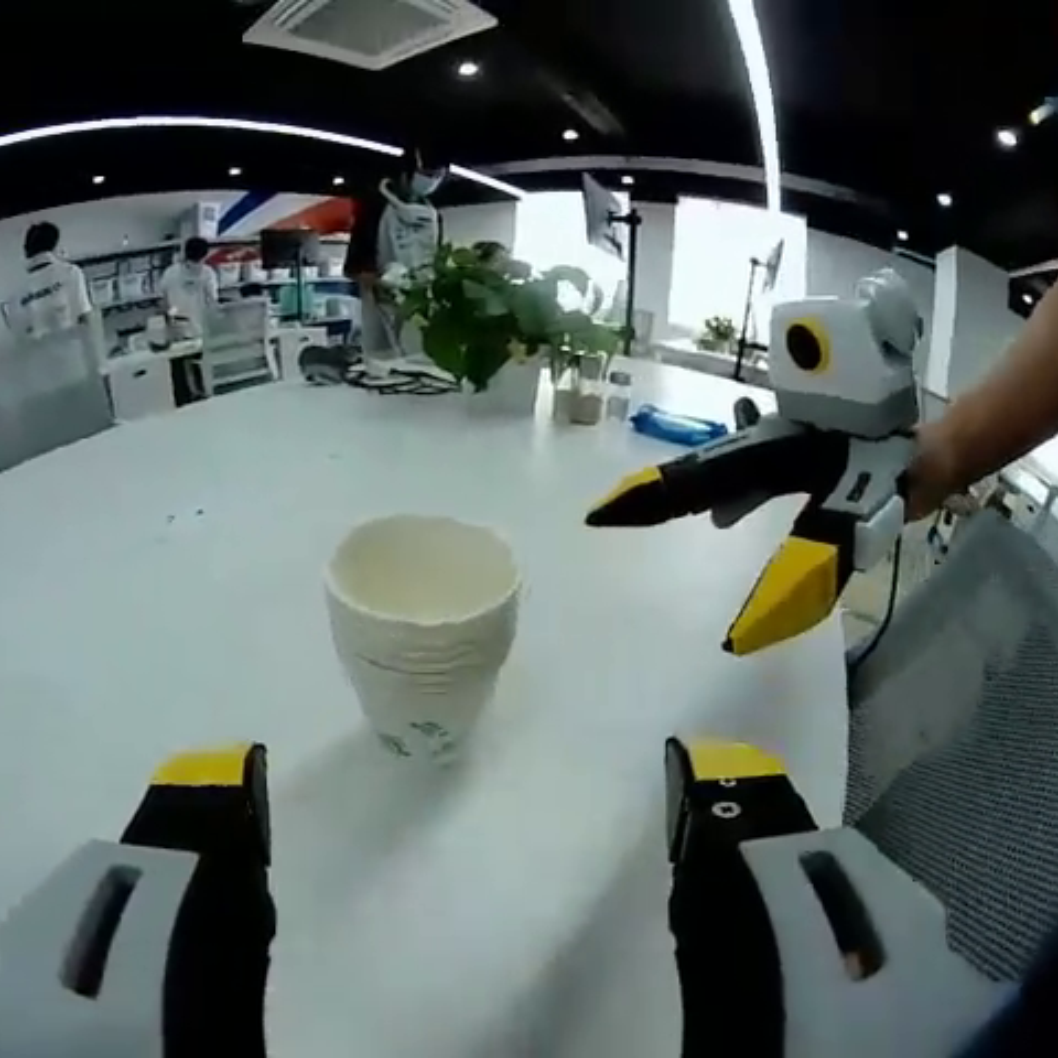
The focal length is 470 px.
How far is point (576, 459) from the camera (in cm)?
62.8
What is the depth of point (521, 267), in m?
0.73
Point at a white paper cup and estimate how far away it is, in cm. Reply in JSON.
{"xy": [422, 589], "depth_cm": 20.5}
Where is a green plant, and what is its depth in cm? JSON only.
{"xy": [486, 309], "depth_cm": 67.1}
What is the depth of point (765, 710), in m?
0.24
